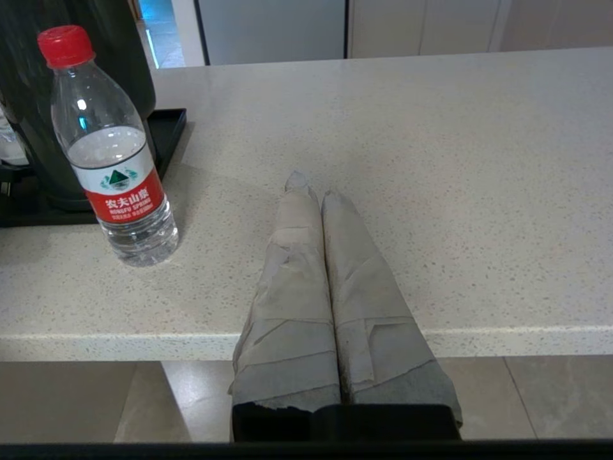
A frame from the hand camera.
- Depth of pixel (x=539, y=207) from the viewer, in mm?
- 428 mm.
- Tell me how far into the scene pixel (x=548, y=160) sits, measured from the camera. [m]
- 0.492 m.
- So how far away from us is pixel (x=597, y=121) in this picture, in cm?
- 56.1 cm.
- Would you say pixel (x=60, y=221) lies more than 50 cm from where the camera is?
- No.
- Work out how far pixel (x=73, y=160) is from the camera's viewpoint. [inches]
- 11.9 in.
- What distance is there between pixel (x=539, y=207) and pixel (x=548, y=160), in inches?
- 3.9 in.
